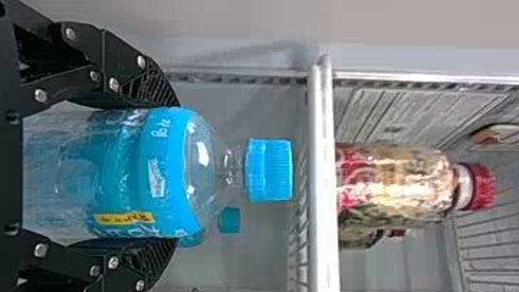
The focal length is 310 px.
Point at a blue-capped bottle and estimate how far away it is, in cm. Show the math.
Pixel: (135, 174)
Edge pixels: (155, 110), (159, 235)
Span in the image = √((159 − 155)² + (235 − 110)²) = 125 px
Actual span ≈ 5.9 cm
Distance = focal length × actual span ÷ span in the image = 310 × 5.9 ÷ 125 = 14.6 cm
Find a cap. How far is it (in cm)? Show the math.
Pixel: (269, 166)
Edge pixels: (269, 140), (269, 200)
Span in the image = 200 − 140 = 60 px
Actual span ≈ 3.1 cm
Distance = focal length × actual span ÷ span in the image = 310 × 3.1 ÷ 60 = 16.0 cm
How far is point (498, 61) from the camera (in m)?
0.235
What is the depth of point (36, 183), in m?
0.139
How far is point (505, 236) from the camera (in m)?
0.422
